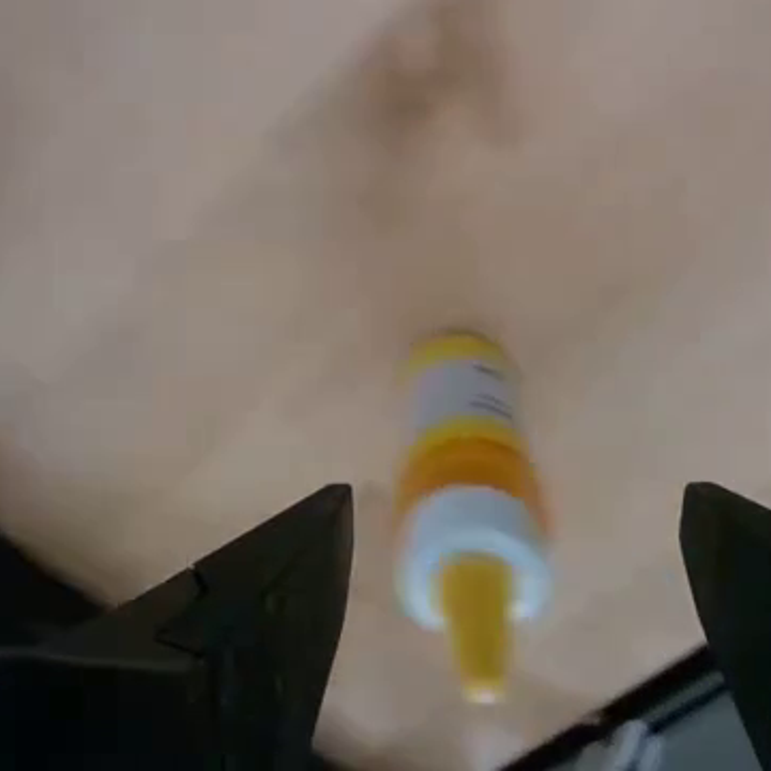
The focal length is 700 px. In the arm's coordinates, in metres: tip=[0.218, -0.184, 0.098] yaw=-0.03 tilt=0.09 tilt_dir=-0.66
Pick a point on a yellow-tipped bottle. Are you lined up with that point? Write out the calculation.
Yellow-tipped bottle: pixel (465, 482)
Going straight down, the gripper lands at: (440, 313)
Gap right in the image: about -0.002 m
Gap up in the image: about -0.011 m
Image right, in the arm's axes = (cos(yaw), sin(yaw)) = (cos(-0.03), sin(-0.03)) = (1.000, -0.030)
Image up, in the arm's axes = (-sin(yaw), cos(yaw)) = (0.030, 1.000)
Move = gap right * image right + gap up * image up = -0.002 * (1.000, -0.030) + (-0.011) * (0.030, 1.000) = (-0.002, -0.011) m
Target = tip + move = (0.218, -0.184) + (-0.002, -0.011) = (0.216, -0.195) m
Length of the move = sqrt((-0.002)^2 + (-0.011)^2) = 0.011 m
Lined up (within 0.02 m)? 0.011 < 0.02, so yes
